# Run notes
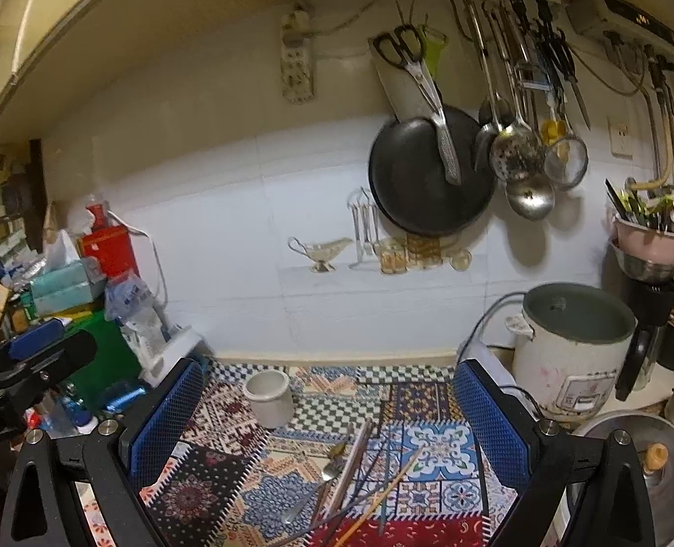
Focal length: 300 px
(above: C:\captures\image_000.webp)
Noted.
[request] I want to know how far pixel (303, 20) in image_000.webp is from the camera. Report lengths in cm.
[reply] 42.5
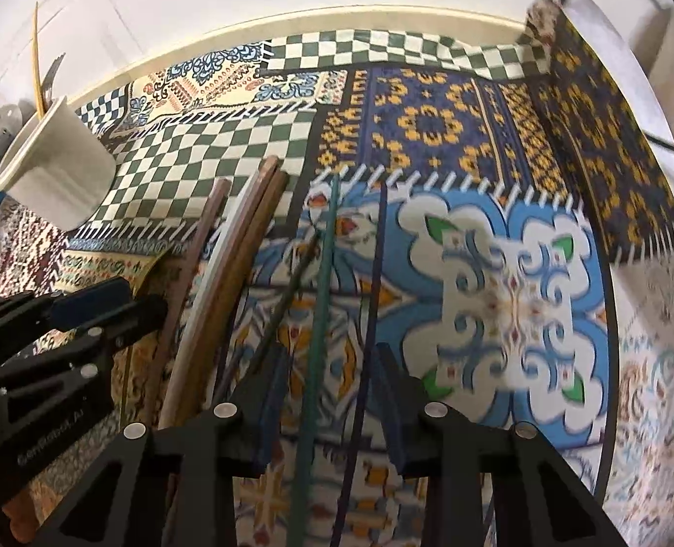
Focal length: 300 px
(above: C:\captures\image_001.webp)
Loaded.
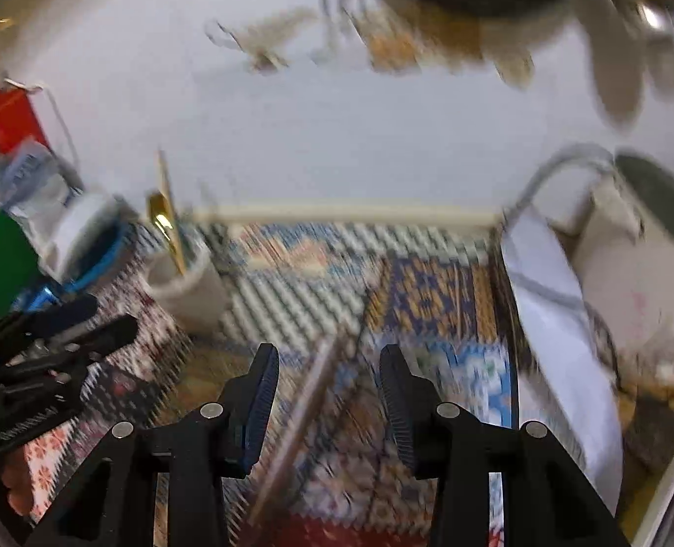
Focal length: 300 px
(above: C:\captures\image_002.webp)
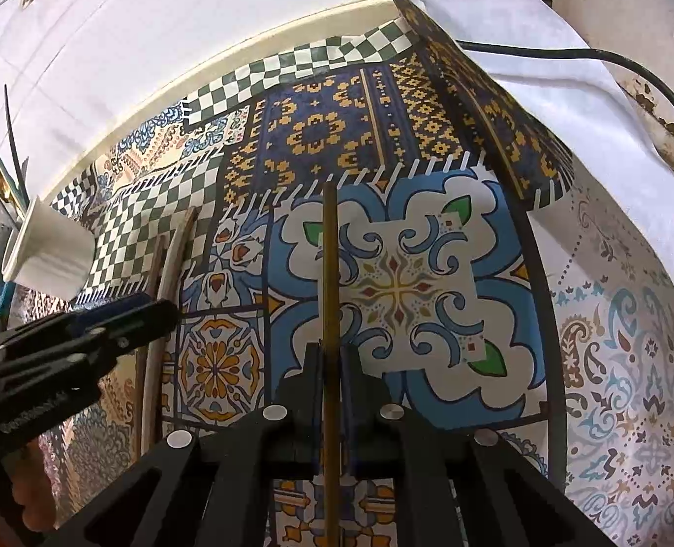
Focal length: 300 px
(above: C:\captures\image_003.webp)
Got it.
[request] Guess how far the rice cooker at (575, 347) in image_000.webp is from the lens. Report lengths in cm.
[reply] 35.3
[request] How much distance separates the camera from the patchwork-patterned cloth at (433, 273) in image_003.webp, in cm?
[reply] 13.6
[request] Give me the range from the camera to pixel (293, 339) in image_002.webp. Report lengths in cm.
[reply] 34.4
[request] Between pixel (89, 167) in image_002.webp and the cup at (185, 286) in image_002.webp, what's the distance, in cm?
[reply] 40.4
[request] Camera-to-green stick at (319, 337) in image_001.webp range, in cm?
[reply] 13.1
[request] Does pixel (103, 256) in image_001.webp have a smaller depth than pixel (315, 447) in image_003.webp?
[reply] no
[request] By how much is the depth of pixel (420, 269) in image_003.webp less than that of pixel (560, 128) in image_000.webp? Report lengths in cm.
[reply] 25.0
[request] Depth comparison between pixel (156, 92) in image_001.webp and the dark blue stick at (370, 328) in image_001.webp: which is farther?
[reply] pixel (156, 92) in image_001.webp
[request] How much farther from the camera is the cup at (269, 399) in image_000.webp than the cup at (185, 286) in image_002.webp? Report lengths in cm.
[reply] 21.0
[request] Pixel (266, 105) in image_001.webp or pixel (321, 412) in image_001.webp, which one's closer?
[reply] pixel (321, 412) in image_001.webp
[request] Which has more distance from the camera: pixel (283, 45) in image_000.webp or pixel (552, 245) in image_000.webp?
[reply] pixel (552, 245) in image_000.webp
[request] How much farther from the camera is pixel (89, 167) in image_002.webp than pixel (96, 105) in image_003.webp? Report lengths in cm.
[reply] 18.7
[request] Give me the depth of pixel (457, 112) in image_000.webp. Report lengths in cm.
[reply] 43.2
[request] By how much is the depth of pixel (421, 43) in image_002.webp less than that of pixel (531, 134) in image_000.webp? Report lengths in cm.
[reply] 14.6
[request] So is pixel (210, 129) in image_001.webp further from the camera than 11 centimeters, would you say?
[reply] yes
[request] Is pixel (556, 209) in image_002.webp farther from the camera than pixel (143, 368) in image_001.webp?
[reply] yes
